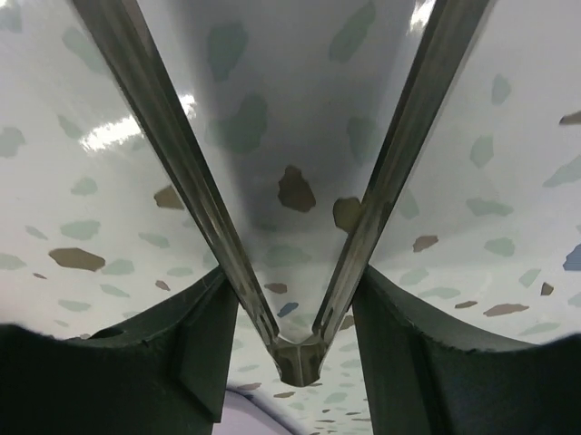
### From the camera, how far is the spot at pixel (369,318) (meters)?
The depth is 0.11 meters.

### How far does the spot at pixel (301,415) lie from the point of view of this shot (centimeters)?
31 centimeters or so.

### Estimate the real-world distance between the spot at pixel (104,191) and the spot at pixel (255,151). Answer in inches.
Looks like 2 inches.

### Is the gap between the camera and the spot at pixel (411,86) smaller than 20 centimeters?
yes

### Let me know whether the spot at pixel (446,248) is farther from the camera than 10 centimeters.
yes

